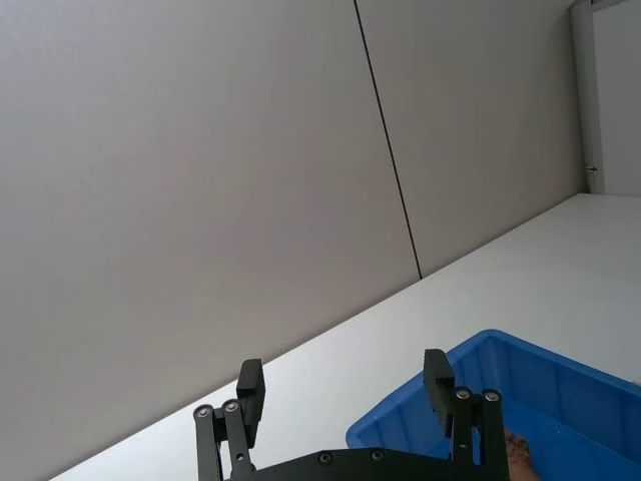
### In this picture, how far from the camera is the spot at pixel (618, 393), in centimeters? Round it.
28 centimeters.

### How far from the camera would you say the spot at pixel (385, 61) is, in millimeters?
571 millimeters.

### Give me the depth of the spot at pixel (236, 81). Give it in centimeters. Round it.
49 centimeters.

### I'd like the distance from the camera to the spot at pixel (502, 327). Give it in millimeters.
483 millimeters.

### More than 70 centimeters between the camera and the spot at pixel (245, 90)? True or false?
False.

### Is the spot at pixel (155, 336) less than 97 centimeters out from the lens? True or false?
True.

